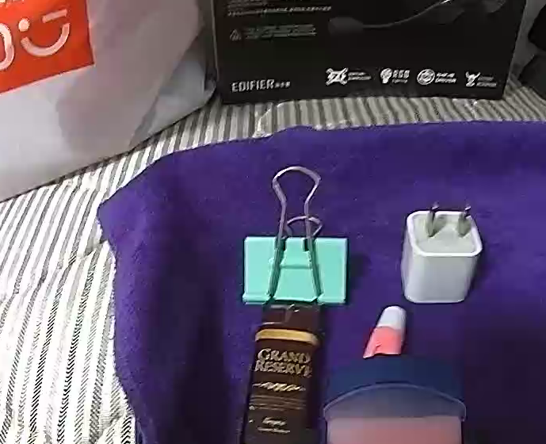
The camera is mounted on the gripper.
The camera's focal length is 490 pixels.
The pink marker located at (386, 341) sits 0.162 metres from the camera.
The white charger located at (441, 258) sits 0.174 metres from the camera.
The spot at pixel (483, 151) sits 0.235 metres from the camera.
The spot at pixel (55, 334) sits 0.208 metres from the camera.
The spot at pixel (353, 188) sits 0.234 metres from the camera.
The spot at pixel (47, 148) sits 0.270 metres from the camera.
